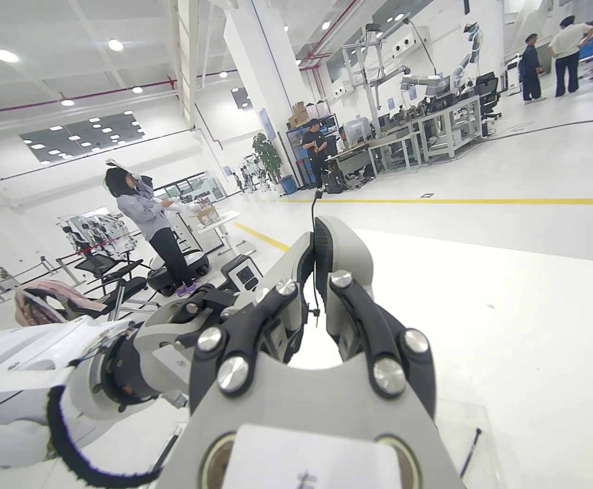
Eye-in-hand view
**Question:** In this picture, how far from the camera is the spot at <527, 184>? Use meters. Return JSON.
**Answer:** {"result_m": 1.99}

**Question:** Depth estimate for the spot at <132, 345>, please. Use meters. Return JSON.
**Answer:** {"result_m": 0.17}

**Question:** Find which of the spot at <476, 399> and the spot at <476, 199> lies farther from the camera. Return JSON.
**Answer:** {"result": "spot at <476, 199>"}

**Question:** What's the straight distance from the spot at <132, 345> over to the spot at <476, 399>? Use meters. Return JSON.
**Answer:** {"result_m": 0.38}

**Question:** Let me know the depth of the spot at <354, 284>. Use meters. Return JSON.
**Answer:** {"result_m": 0.09}

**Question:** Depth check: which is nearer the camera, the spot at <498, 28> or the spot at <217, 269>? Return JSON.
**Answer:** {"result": "spot at <217, 269>"}

